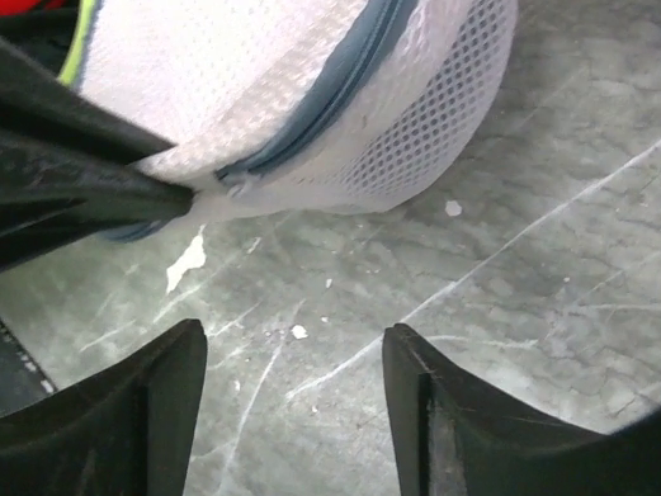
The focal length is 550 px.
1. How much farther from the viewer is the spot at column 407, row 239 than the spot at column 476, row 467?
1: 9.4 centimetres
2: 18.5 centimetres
2
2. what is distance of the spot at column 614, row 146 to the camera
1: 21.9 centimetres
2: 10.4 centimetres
1
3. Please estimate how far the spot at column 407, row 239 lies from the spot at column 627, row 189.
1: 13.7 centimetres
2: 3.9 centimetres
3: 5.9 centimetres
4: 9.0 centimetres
4
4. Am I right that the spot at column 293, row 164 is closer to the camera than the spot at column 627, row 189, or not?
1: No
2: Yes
2
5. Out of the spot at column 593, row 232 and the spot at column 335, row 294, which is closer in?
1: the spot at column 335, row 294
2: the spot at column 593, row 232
2
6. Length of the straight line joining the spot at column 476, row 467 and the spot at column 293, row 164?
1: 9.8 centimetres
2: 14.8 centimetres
1
